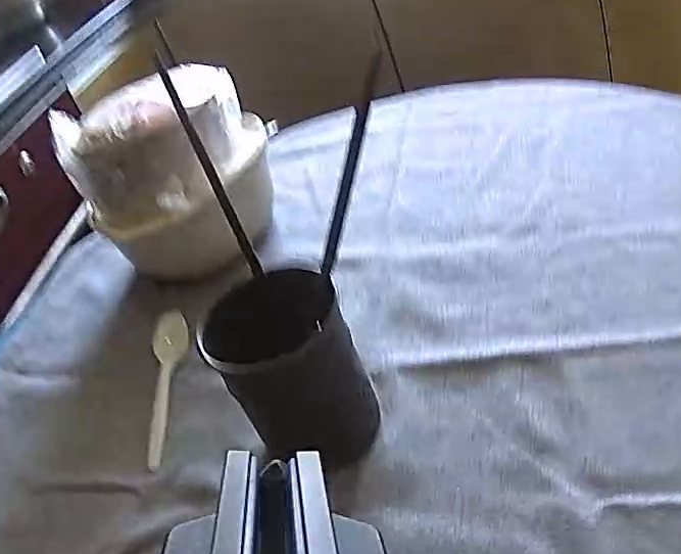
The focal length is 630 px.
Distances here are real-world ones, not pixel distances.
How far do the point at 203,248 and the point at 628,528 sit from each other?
0.395 m

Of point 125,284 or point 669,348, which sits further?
point 125,284

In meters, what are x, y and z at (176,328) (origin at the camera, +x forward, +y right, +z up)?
(0.499, -0.134, -0.042)

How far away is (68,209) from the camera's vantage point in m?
0.822

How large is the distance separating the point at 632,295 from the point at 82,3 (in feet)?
5.209

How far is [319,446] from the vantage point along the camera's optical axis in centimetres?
34.9

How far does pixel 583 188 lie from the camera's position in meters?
0.495

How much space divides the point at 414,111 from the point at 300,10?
56.0 cm

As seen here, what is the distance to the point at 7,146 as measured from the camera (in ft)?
2.370

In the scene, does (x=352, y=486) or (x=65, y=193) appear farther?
(x=65, y=193)

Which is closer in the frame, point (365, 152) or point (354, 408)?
point (354, 408)

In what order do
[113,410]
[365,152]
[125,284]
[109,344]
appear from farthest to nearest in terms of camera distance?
[365,152] → [125,284] → [109,344] → [113,410]

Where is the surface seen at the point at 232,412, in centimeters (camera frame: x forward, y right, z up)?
(42.5, -7.4, -9.4)

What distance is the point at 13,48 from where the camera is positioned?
4.140ft

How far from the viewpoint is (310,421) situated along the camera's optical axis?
0.336 m

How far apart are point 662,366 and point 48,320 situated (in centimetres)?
55.5

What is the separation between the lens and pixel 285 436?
0.343 metres

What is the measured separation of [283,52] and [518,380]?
975 millimetres

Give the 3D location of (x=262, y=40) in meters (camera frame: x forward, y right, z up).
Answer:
(1.164, -0.143, 0.465)

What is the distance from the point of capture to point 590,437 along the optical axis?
1.077ft

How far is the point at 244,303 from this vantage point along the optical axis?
0.360 metres

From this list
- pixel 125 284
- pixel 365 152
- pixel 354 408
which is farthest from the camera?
pixel 365 152

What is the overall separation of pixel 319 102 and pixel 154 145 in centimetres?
80.9
